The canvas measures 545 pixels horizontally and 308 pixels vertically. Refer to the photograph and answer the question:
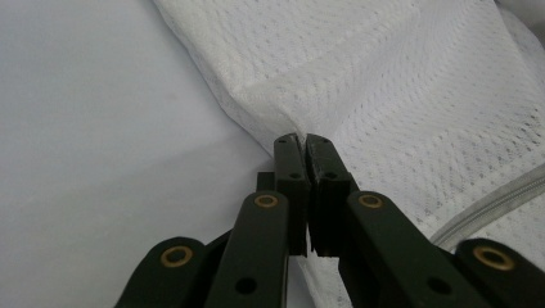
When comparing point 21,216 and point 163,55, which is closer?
point 21,216

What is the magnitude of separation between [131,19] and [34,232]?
0.083 meters

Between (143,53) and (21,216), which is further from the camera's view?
(143,53)

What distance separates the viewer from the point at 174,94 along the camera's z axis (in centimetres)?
10.9

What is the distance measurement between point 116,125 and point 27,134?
0.98 inches

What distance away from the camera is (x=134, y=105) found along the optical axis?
101mm

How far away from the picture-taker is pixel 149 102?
0.104 metres

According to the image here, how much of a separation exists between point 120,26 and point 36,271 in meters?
0.088

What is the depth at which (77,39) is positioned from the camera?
100 mm

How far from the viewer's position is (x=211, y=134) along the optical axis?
11.2cm

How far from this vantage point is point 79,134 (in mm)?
92

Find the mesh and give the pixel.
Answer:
[397,82]

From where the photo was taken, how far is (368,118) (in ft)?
0.504

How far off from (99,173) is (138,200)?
0.60 inches

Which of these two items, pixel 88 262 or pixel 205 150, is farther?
pixel 205 150

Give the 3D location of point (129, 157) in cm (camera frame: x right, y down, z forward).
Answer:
(-4.9, 0.1, 9.6)

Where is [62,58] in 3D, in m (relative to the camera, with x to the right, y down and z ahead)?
(-0.073, -0.033, 0.097)

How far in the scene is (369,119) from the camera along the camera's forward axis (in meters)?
0.154
